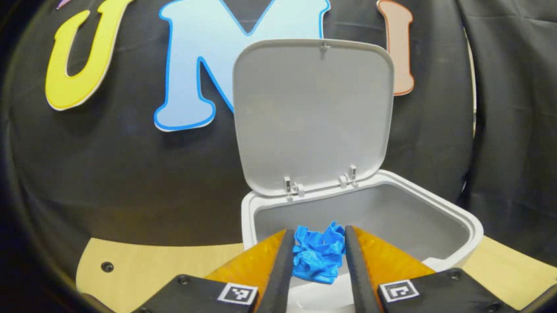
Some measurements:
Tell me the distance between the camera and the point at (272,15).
approximately 37.6 cm

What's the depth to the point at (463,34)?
approximately 41.9 cm

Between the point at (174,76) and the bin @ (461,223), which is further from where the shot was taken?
the point at (174,76)

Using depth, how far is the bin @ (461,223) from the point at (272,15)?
approximately 54.8 cm

